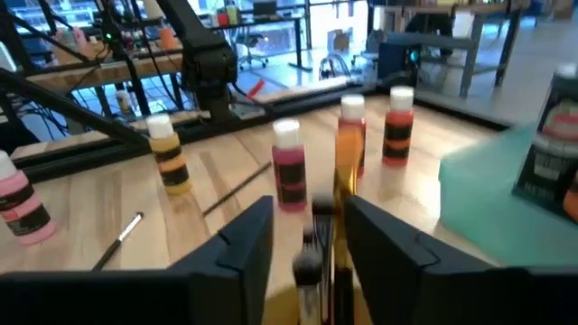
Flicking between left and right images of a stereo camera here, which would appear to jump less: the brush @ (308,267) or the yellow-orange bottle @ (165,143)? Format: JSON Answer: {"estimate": "the yellow-orange bottle"}
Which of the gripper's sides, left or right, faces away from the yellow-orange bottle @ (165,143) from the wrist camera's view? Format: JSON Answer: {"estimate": "right"}
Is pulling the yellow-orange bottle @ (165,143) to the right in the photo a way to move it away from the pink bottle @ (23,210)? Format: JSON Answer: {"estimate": "yes"}
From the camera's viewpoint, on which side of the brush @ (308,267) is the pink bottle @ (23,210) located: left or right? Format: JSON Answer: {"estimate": "left"}
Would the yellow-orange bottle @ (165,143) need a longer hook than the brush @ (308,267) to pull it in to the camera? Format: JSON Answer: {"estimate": "yes"}
